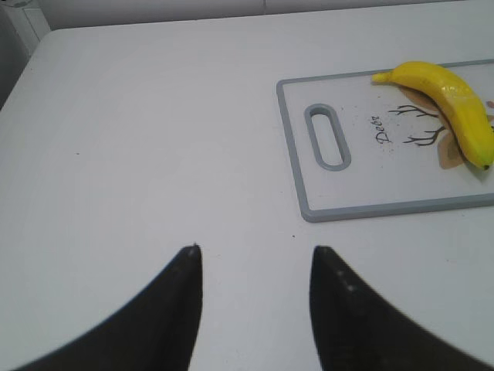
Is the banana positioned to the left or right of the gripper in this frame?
Right.
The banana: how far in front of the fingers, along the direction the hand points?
Approx. 33.3 cm.
